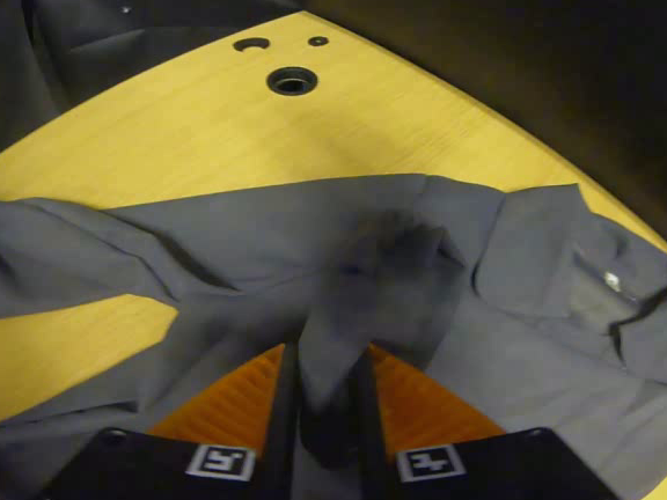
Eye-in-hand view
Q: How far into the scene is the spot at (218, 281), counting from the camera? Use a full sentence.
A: From the lens, the spot at (218, 281) is about 0.233 m away.
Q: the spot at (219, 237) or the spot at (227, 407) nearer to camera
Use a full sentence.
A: Of the spot at (219, 237) and the spot at (227, 407), the shallower in depth is the spot at (227, 407).
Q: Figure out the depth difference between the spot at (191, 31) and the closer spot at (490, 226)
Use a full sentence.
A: The spot at (191, 31) is more remote from the camera than the spot at (490, 226) by 0.229 m.
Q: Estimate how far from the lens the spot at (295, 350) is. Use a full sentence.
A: From where the picture was taken, the spot at (295, 350) is about 0.144 m away.
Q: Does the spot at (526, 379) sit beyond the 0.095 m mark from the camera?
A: yes
